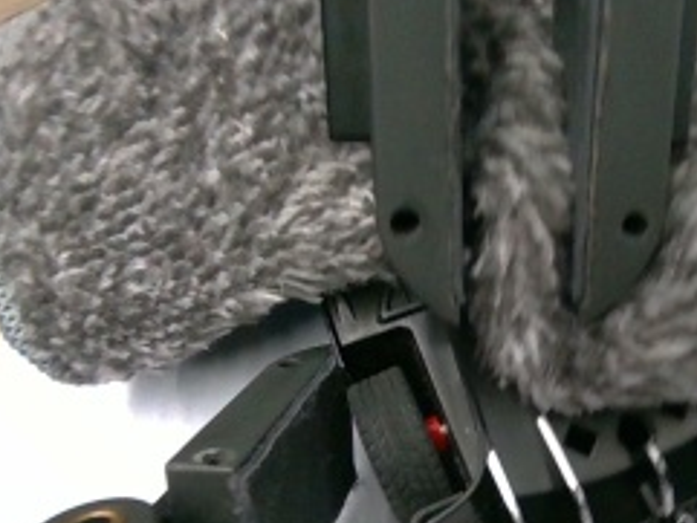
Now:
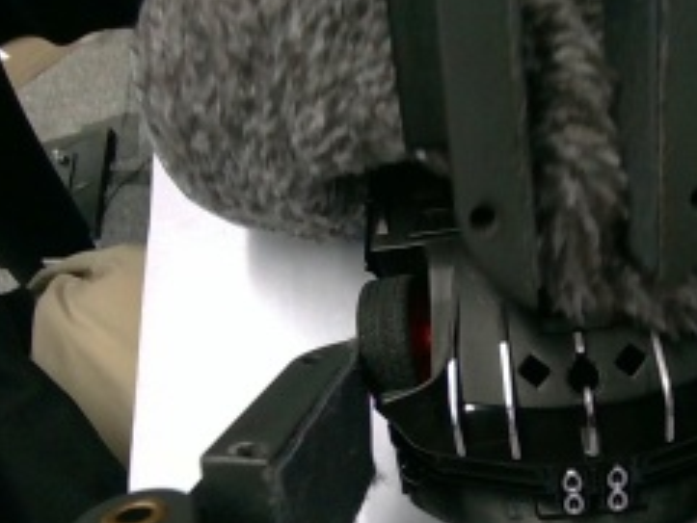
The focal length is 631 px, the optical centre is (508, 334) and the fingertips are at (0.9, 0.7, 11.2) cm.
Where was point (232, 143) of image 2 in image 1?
[107, 137]
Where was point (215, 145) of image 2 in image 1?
[75, 135]
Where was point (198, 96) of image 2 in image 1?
[73, 85]
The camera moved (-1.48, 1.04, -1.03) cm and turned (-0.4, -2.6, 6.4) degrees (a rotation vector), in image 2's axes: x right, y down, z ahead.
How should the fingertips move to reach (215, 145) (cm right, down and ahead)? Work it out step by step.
Same point in image 1: (75, 135)
Lens distortion: small
Without the rotation = (75, 135) rotated by (0.4, 2.6, -6.4) degrees = (96, 183)
Disparity in x = 96 − 215 = -119 px
Pixels from centre = 96 − 508 = -412 px
Depth = (focal length × move right − pixels from centre × move ahead) / disparity = (631 × (-1.48) − (-412) × (-1.03)) / (-119) = (-933.88 − 424.36) / (-119) = -1358.24 / (-119) = 11.4 cm
Right of the camera = (x − centre x) × depth / focal length = (215 − 508) × 11.4 / 631 = -5.3 cm
Down from the camera = (y − centre y) × depth / focal length = (145 − 334) × 11.4 / 631 = -3.4 cm
Offset = (right, down, depth) − fingertips = (-5.3, -3.4, 11.4) − (0.9, 0.7, 11.2) = (-6.2, -4.1, 0.2) cm
If I closed now, would that point be between the fingertips? no
